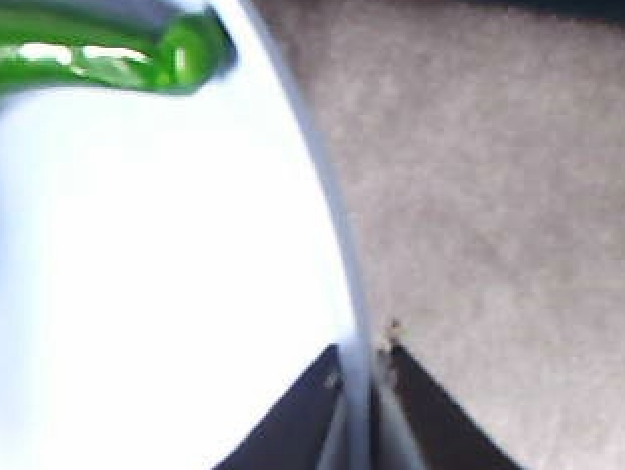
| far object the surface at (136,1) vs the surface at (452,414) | The surface at (136,1). |
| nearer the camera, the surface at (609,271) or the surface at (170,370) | The surface at (170,370). |
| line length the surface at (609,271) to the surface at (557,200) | 2.3cm. |
